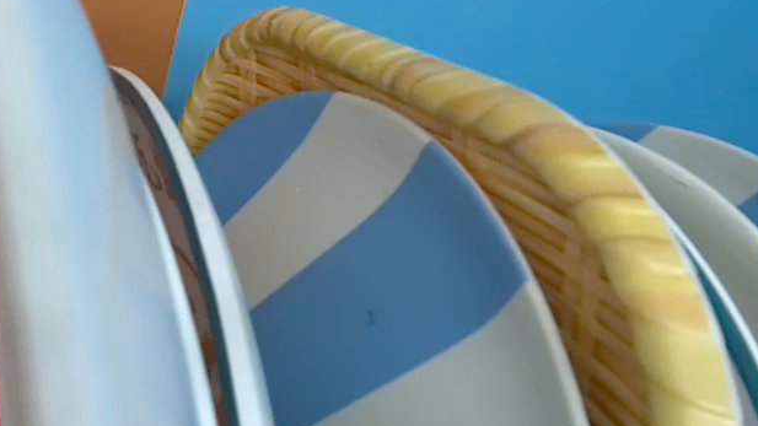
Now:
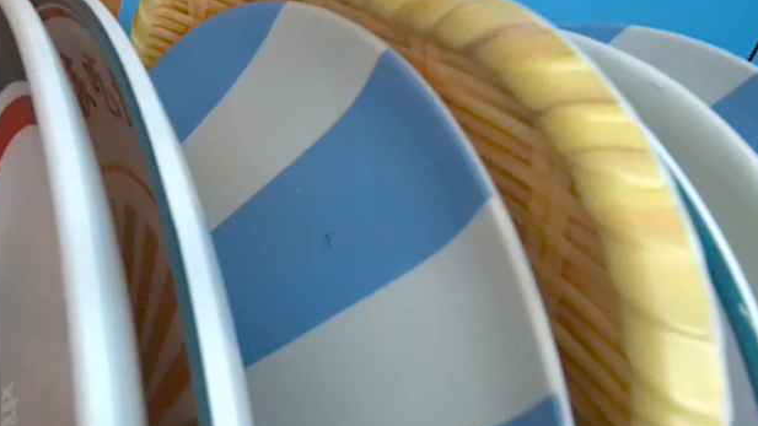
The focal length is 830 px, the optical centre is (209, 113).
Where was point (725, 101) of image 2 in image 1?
[750, 201]
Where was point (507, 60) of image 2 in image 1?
[543, 155]
